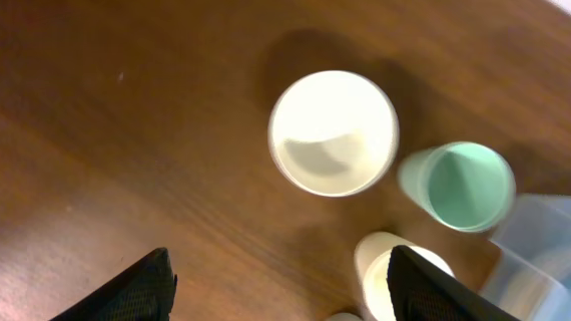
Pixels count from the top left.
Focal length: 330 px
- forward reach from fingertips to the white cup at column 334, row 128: 26cm
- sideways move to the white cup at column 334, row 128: 5cm to the right
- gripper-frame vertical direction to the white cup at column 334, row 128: down
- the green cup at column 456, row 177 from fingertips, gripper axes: 18cm to the right, 10cm down and 22cm forward
